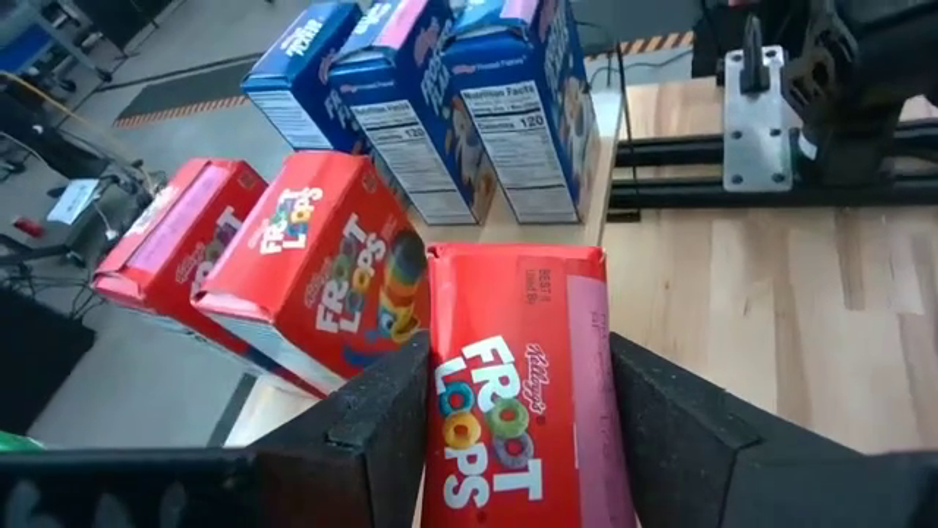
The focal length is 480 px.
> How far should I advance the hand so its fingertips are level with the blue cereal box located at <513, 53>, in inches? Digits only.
4.6
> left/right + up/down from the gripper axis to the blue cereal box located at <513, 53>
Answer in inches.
0.2 to the right, 2.8 up
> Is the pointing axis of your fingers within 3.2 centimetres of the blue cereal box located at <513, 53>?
no
